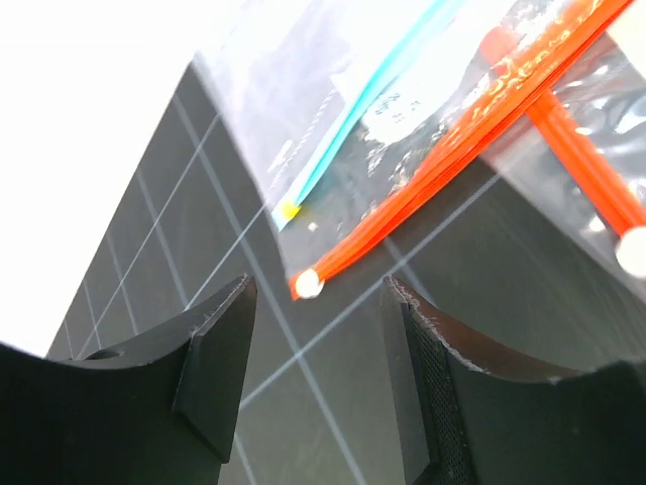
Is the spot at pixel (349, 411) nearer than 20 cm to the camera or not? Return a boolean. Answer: False
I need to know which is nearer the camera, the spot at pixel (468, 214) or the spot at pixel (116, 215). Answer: The spot at pixel (468, 214).
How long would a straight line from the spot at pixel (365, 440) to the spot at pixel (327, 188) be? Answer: 15.6 cm.
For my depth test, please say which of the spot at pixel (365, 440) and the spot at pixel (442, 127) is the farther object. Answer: The spot at pixel (365, 440).
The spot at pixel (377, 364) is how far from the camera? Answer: 23.2 cm.
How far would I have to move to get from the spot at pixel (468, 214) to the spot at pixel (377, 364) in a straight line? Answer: 10.1 cm.
